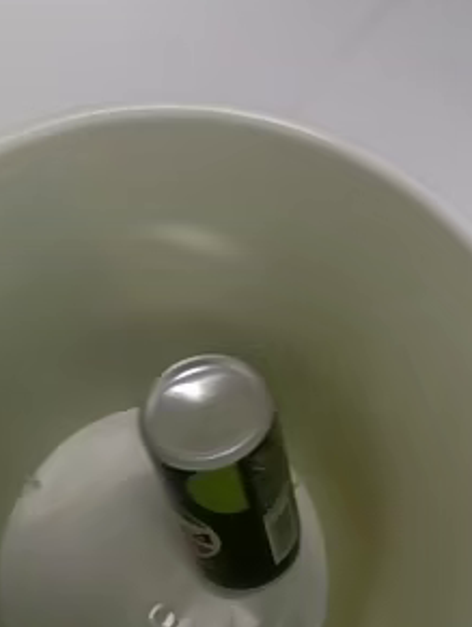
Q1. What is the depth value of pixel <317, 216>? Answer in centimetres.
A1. About 26.8 cm.

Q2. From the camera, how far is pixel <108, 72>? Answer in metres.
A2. Roughly 0.520 m from the viewpoint.

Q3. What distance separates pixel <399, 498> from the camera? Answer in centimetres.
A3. Estimated at 30.6 cm.

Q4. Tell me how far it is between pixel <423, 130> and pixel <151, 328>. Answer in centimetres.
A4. It comes to 27.2 cm.

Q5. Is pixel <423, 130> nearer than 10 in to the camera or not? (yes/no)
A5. no

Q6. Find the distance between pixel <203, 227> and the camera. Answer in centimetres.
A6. That's 28.6 cm.

